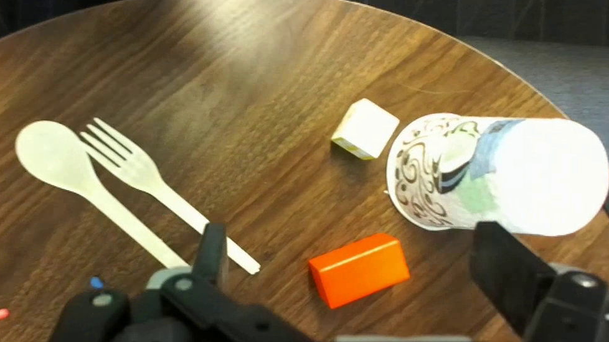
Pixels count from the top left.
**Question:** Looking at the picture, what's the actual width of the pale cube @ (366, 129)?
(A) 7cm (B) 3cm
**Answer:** B

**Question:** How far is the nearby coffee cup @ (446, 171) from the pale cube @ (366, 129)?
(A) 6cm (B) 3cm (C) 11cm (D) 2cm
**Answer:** A

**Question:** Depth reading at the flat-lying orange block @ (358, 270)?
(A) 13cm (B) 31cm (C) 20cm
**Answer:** B

